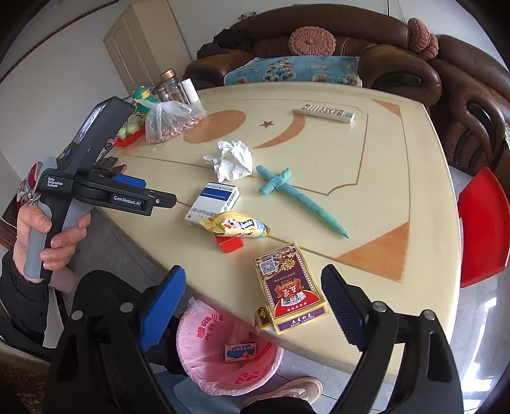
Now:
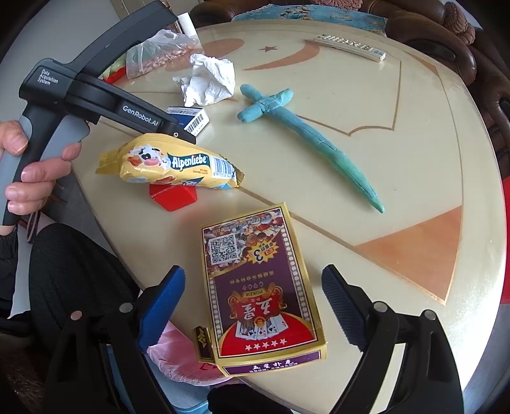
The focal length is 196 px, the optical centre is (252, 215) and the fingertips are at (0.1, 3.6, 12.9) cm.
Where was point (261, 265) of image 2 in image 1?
[288, 271]
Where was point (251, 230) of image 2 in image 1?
[281, 256]
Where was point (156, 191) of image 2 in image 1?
[222, 241]
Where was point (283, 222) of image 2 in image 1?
[296, 250]
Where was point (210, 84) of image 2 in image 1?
[236, 165]
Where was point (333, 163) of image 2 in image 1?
[318, 216]
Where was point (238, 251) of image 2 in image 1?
[276, 266]
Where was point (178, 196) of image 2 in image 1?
[233, 243]
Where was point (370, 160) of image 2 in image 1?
[340, 209]
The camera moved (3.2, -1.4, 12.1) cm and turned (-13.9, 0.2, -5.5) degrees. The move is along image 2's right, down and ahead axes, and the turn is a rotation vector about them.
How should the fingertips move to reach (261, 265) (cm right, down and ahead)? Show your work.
Same point in image 1: (288, 271)
Lens distortion: small
With the camera's turn undone = (288, 271) rotated by (13.9, -0.2, 5.5) degrees = (283, 225)
Disparity in y = 225 − 265 = -40 px
Pixels from centre = 225 − 215 = 10 px
Depth = (focal length × move down − pixels from centre × move ahead) / disparity = (196 × (-1.4) − 10 × 12.1) / (-40) = (-274.4 − 121) / (-40) = -395.4 / (-40) = 9.9 cm
Right of the camera = (x − centre x) × depth / focal length = (261 − 252) × 9.9 / 196 = 0.5 cm
Down from the camera = (y − centre y) × depth / focal length = (265 − 215) × 9.9 / 196 = 2.5 cm
Offset = (right, down, depth) − fingertips = (0.5, 2.5, 9.9) − (0.1, 3.6, 12.9) = (0.4, -1.1, -3.0) cm
Would closing now pinch that exact spot? maybe
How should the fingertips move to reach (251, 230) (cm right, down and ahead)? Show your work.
Same point in image 1: (281, 256)
Lens distortion: small
With the camera's turn undone = (281, 256) rotated by (13.9, -0.2, 5.5) degrees = (278, 210)
Disparity in x = 278 − 251 = 27 px
Pixels from centre = 278 − 252 = 26 px
Depth = (focal length × move right − pixels from centre × move ahead) / disparity = (196 × 3.2 − 26 × 12.1) / 27 = (627.2 − 314.6) / 27 = 312.6 / 27 = 11.6 cm
Right of the camera = (x − centre x) × depth / focal length = (251 − 252) × 11.6 / 196 = -0.1 cm
Down from the camera = (y − centre y) × depth / focal length = (230 − 215) × 11.6 / 196 = 0.9 cm
Offset = (right, down, depth) − fingertips = (-0.1, 0.9, 11.6) − (0.1, 3.6, 12.9) = (-0.2, -2.7, -1.3) cm
Would closing now pinch that exact spot? no
